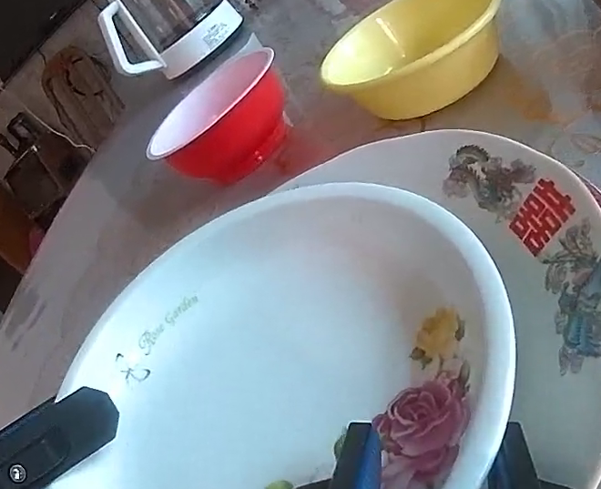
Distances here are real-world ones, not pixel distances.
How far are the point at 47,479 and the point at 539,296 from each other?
15.0 cm

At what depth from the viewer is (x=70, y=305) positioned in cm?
46.1

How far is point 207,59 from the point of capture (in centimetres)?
70.7

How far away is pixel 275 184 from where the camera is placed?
351mm

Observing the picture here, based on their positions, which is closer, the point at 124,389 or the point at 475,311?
the point at 475,311

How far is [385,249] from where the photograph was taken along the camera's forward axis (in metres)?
0.16

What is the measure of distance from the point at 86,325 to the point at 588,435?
1.252 feet

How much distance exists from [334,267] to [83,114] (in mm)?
2484

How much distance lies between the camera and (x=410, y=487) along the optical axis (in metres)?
0.12

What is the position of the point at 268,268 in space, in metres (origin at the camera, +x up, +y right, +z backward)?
(-0.008, -0.011, -0.188)

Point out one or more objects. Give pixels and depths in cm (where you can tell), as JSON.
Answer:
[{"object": "red character", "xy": [544, 218], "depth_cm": 15.1}, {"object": "yellow bowl", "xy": [413, 46]}, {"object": "red bowl", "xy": [227, 128], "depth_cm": 35.0}, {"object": "glass kettle", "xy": [172, 19]}]

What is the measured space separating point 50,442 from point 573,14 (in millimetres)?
333

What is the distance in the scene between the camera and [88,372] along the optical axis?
186mm

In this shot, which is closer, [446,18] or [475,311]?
[475,311]

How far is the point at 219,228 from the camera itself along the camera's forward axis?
0.648 ft

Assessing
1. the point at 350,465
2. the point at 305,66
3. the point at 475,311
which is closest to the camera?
the point at 350,465

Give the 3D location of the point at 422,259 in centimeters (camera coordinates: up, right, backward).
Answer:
(-0.4, 3.3, -15.1)

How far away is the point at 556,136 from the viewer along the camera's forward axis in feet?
0.74
